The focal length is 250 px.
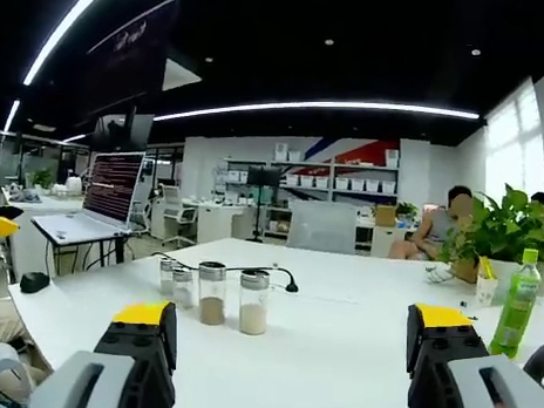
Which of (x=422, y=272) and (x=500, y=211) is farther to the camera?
(x=422, y=272)

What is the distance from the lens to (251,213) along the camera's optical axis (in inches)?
183.28

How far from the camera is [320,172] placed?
5.330 m

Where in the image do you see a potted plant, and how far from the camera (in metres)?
(501, 231), 0.485 metres

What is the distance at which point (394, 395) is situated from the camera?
24.1 cm

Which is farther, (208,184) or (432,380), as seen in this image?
(208,184)

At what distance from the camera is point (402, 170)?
15.528ft

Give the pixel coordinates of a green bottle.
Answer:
(519, 307)

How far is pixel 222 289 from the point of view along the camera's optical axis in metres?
0.462

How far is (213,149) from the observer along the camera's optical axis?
19.212ft

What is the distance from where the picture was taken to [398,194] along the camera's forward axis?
4716 millimetres

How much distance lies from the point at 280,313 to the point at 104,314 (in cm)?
39.7

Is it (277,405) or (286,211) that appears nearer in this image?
(277,405)

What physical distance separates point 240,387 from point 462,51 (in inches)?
128.27

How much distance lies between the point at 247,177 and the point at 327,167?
192.7 centimetres

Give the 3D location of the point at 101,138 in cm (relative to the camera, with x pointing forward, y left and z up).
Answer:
(163.0, 142.1, 51.2)

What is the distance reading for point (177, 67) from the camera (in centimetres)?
267.8

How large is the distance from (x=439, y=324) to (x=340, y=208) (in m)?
1.641

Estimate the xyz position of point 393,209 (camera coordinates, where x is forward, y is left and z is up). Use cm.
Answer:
(284.8, -152.2, -7.6)
